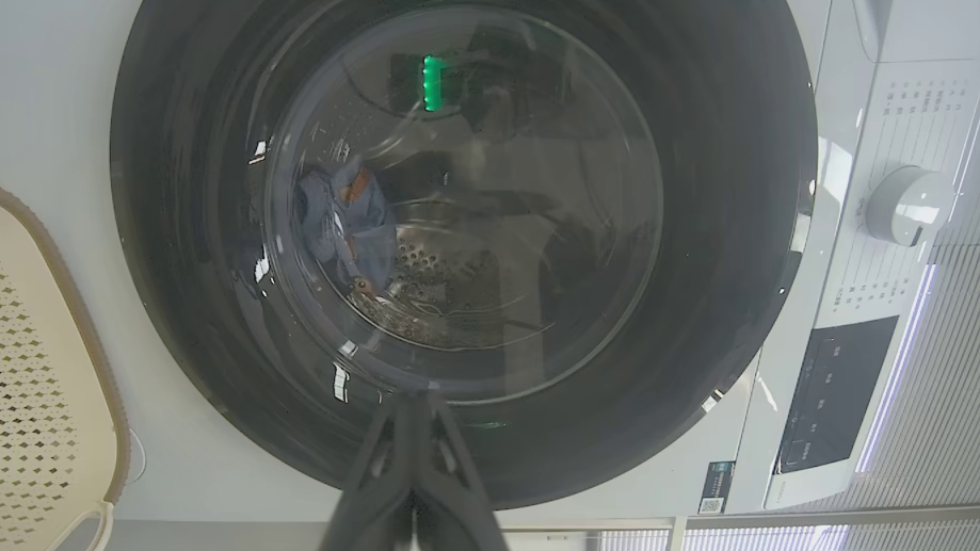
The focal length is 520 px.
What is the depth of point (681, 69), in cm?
32.5
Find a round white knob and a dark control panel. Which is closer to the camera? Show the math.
Round white knob: at (908, 203), depth ≈ 36.9 cm
Dark control panel: at (823, 394), depth ≈ 45.7 cm
Comparison: 36.9 < 45.7
Closer to the camera: round white knob
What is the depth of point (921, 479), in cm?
73.3
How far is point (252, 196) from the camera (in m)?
0.392
